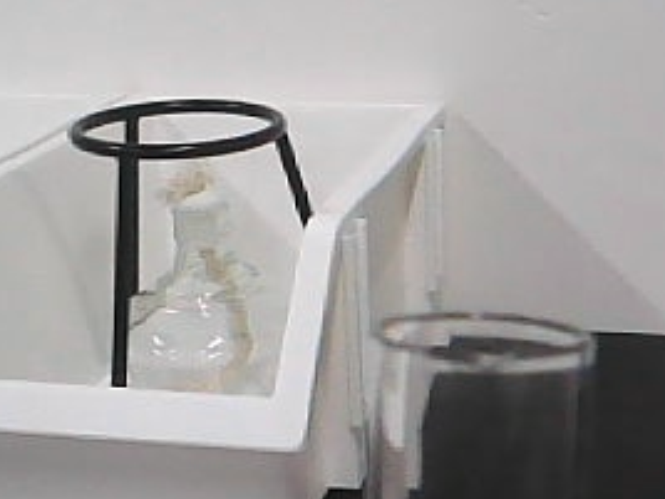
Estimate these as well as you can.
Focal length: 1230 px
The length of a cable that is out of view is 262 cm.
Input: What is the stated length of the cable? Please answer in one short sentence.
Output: The stated length of the cable is 262 cm.
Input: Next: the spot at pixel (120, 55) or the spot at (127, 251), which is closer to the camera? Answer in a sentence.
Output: Looking at the spot at pixel (120, 55) and the spot at (127, 251), the camera sits closer to the spot at (127, 251).
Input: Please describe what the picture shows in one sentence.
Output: The picture shows a white, open-topped container holding a black ring on legs and a clear, shiny object, with a clear, round-rimmed vessel in the foreground against a pale wall and a dark area.
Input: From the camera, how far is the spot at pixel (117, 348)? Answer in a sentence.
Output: Looking through the camera, the spot at pixel (117, 348) is about 46.4 cm away.
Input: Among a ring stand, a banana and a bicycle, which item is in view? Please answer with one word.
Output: Stand
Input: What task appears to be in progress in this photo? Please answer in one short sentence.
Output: The task appears to involve handling laboratory-style glassware around a white bin, although no specific action is clearly visible.
